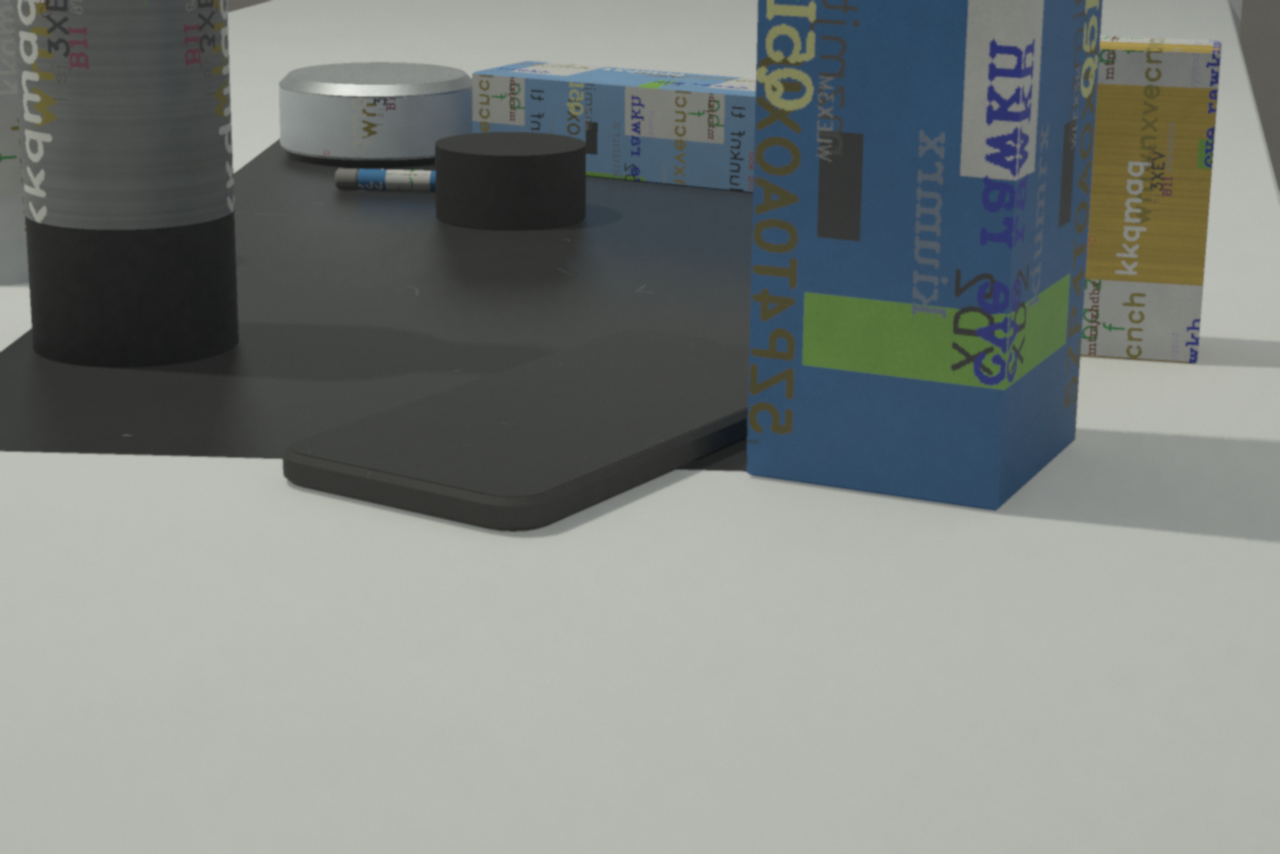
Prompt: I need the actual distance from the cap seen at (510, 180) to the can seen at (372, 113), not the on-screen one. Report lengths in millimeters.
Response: ~145 millimeters.

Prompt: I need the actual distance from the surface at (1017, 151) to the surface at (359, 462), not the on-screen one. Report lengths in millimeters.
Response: ~169 millimeters.

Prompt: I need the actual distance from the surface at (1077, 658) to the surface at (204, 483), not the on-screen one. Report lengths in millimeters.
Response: ~221 millimeters.

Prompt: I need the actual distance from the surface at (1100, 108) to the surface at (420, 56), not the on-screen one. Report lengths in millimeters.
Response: ~755 millimeters.

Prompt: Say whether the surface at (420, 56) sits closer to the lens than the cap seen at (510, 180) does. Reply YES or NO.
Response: NO.

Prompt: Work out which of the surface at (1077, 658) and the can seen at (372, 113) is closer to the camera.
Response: The surface at (1077, 658).

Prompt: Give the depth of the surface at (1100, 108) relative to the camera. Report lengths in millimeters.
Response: ~689 millimeters.

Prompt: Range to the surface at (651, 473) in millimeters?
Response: ~579 millimeters.

